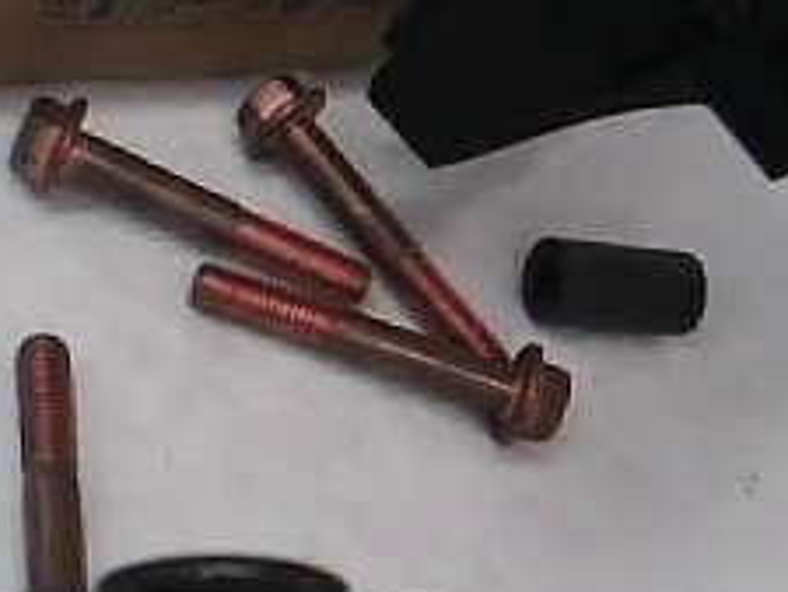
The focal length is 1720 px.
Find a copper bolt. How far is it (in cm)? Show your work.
Pixel: (520, 394)
Edges: (217, 318), (568, 404)
Span in pixels = √((568 − 217)² + (404 − 318)²) = 361 px
Actual span ≈ 6.8 cm
Distance from the camera = focal length × actual span / span in pixels = 1720 × 6.8 / 361 = 32.4 cm
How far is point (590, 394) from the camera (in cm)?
34.6
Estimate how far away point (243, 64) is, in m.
0.363
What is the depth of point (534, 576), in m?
0.316
